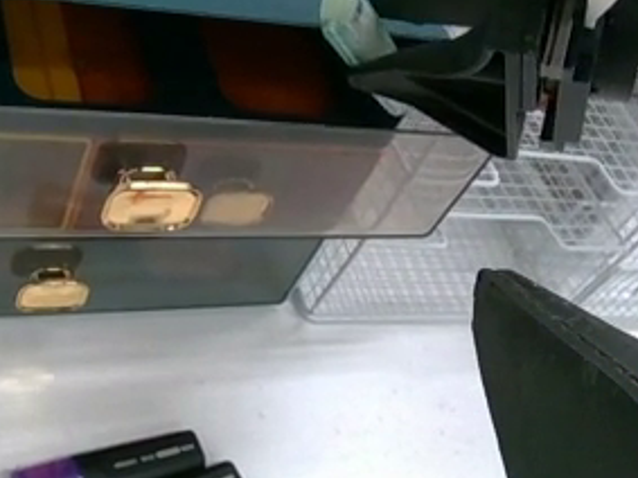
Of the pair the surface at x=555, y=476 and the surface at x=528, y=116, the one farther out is the surface at x=528, y=116.
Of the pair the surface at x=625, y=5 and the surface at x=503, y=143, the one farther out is the surface at x=503, y=143.
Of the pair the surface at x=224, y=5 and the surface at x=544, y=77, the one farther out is the surface at x=224, y=5.
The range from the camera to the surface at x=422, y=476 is 55.5 centimetres.
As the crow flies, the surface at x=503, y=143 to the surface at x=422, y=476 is 25.9 centimetres.
